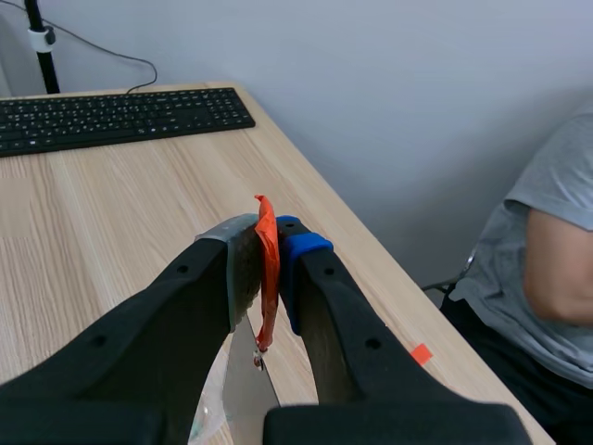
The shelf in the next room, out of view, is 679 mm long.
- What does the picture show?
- Black gripper fingers hold a thin orange-red item over a light wooden table with a black keyboard, while a person in a grey shirt is partly visible at the right.
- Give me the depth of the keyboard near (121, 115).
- The distance from the camera to the keyboard near (121, 115) is 602 mm.
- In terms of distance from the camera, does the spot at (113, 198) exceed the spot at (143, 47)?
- nope
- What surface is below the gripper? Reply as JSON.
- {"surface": "table", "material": "light wood"}
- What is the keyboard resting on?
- The keyboard is on a light wooden table.
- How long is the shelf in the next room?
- 679 mm
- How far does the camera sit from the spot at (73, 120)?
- The camera sees the spot at (73, 120) at a depth of 564 mm.
